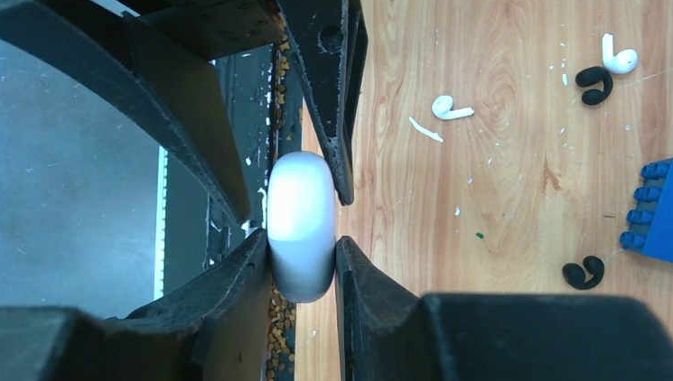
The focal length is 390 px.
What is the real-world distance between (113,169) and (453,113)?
362 mm

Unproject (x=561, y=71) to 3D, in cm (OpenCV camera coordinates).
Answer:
(16.9, -8.9, 29.8)

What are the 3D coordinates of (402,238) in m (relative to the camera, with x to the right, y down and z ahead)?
(0.055, 0.041, 0.327)

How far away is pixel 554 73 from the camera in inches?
11.77

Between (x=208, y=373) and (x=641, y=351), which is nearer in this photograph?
(x=641, y=351)

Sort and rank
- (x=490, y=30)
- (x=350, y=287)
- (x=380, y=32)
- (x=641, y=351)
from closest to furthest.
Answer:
(x=641, y=351)
(x=350, y=287)
(x=490, y=30)
(x=380, y=32)

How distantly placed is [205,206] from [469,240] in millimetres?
248

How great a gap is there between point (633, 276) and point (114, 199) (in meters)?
0.481

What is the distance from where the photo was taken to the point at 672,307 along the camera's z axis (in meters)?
0.272

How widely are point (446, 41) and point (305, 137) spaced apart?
5.66 inches

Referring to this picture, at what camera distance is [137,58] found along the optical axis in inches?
4.72

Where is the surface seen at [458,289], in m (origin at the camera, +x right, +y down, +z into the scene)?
(0.097, 0.079, 0.313)

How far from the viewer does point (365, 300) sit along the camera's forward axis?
0.273ft

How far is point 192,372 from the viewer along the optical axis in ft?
0.211

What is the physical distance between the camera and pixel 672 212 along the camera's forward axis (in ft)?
0.813

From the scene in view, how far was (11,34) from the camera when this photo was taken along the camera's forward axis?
0.315 feet

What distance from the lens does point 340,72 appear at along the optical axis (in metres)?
0.125

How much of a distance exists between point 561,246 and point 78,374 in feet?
1.051

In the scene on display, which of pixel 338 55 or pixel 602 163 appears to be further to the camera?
pixel 602 163

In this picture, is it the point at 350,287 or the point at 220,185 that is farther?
the point at 220,185

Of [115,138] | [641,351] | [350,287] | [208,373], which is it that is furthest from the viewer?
[115,138]

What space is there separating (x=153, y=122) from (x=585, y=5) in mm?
317

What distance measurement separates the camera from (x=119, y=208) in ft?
1.370
